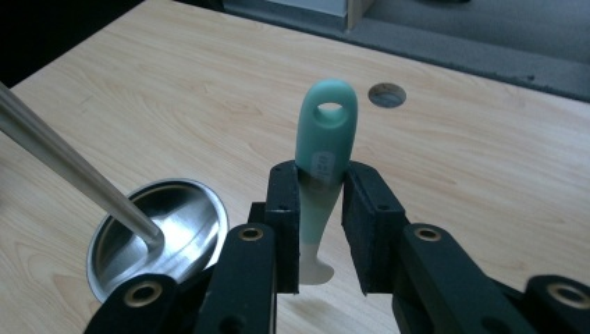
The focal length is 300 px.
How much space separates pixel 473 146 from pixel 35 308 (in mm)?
485

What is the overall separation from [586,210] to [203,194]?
386mm

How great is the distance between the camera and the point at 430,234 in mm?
71

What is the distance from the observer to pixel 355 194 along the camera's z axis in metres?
0.090

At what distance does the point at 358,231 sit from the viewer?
0.087 metres

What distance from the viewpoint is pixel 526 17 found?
1502 mm

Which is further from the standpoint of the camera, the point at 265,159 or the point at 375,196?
the point at 265,159

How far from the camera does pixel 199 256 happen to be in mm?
300

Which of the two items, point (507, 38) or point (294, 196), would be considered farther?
point (507, 38)

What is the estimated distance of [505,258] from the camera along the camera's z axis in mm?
274

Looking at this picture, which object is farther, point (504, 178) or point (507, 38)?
point (507, 38)

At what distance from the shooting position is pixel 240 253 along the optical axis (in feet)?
0.208

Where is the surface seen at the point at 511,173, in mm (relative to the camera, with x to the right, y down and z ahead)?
(232, 7, 322)

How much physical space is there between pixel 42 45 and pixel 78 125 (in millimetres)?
1209

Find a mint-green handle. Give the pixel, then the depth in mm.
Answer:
(320, 160), 98 mm

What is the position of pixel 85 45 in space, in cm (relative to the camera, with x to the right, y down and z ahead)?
(-38.1, -22.2, 54.7)

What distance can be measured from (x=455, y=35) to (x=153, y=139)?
1.567 meters

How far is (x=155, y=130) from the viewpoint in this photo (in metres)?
0.409
